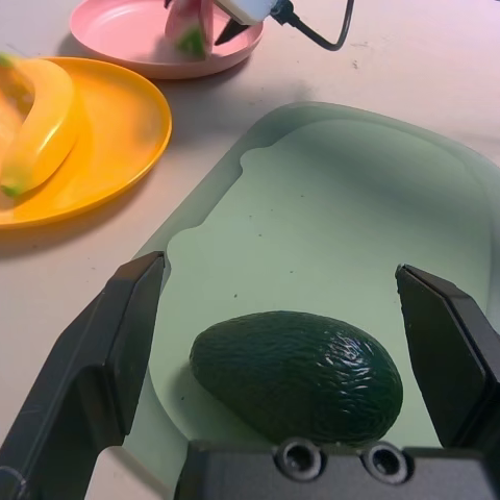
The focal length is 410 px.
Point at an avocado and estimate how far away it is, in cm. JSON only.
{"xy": [299, 374], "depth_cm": 15.6}
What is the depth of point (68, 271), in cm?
26.0
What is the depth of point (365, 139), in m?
0.357
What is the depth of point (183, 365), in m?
0.222
